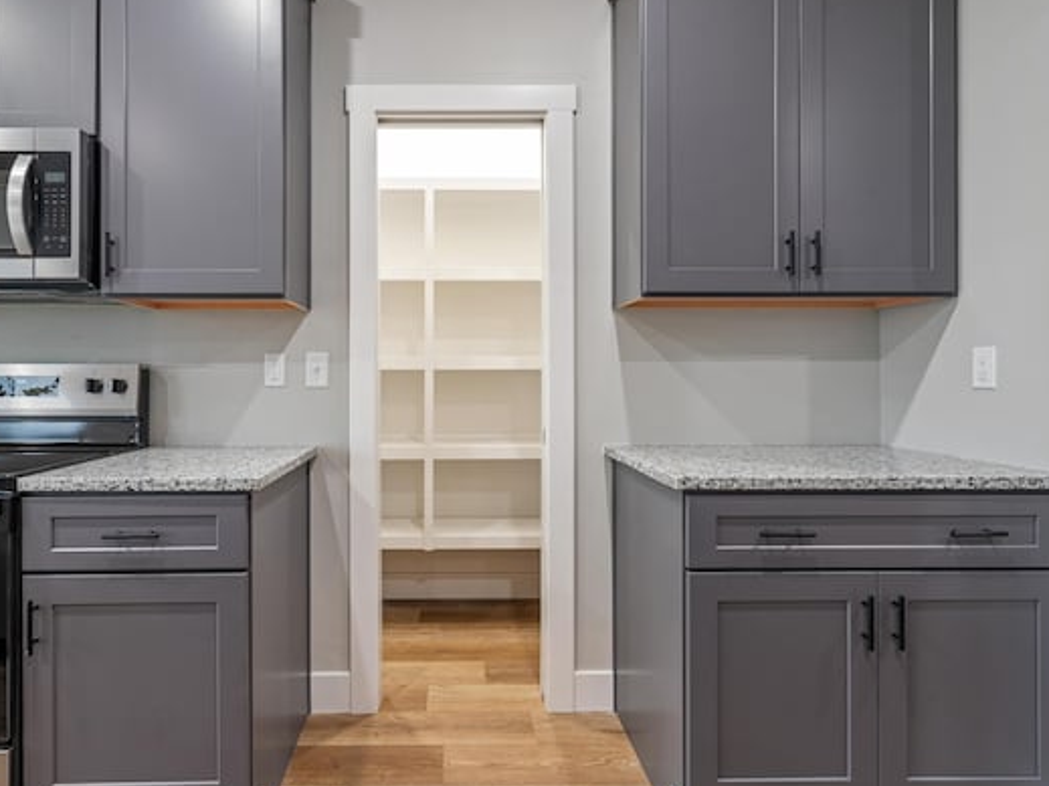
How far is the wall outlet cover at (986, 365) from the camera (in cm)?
202.8
